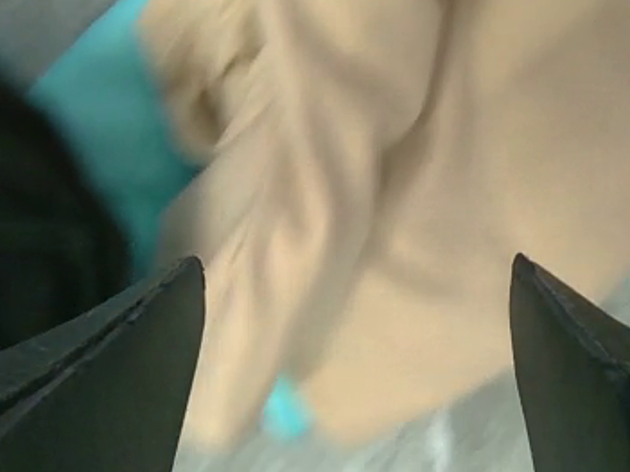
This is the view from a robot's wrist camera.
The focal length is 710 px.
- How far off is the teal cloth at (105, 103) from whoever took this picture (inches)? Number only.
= 12.2
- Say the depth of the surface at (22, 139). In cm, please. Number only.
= 24.9
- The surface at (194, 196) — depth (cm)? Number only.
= 28.3
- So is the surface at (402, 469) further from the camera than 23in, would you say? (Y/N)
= N.
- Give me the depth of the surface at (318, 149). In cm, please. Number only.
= 23.1
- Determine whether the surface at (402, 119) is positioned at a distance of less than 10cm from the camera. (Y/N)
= N.
